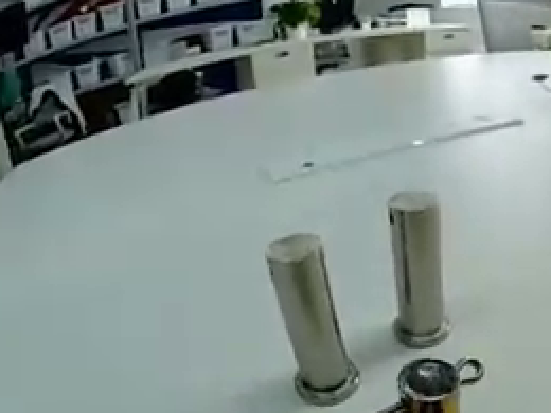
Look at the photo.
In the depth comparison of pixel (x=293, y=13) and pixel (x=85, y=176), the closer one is pixel (x=85, y=176).
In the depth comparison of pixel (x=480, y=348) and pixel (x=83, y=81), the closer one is pixel (x=480, y=348).
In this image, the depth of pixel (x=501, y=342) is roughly 6.6 inches.
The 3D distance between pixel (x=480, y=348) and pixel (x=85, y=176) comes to 22.0 inches.
